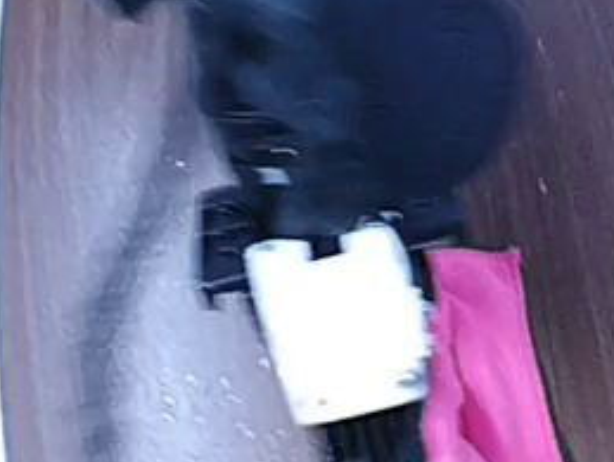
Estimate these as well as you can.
Less than 200 mm between the lens and the point at <235, 451>?
(1) No (2) Yes
1
Less than 790 mm between the lens and the point at <3, 195>?
(1) Yes (2) No
1
Less than 720 mm between the lens and the point at <309, 446>?
(1) Yes (2) No
1
Less than 300 mm between the lens and the point at <88, 446>?
(1) No (2) Yes
1
Less than 300 mm between the lens and the point at <494, 39>?
(1) No (2) Yes
2
Less than 200 mm between the lens and the point at <449, 446>?
(1) No (2) Yes
1
